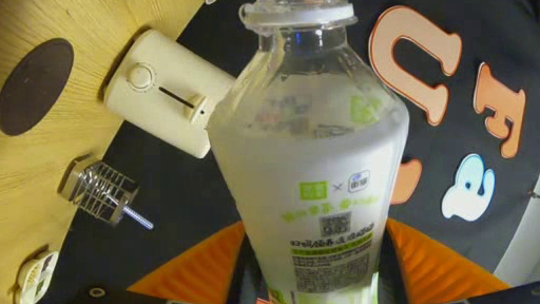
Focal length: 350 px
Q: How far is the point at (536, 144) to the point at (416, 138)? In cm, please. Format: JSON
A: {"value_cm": 70.8}
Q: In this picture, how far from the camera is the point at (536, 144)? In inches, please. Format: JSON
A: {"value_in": 42.3}
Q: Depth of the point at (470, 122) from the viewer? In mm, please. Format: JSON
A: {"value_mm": 904}
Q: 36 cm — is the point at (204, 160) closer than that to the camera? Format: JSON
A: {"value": false}
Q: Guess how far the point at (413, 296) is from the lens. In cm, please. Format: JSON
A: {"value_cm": 8.8}
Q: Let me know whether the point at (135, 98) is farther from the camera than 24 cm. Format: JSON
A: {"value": true}
